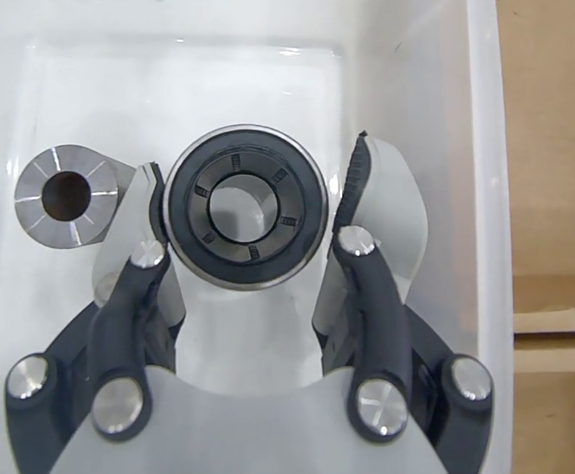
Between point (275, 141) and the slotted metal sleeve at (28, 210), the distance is 9 centimetres.
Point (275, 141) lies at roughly 11 centimetres from the camera.
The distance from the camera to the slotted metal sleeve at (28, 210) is 12 centimetres.
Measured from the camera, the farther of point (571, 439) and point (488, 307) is point (571, 439).
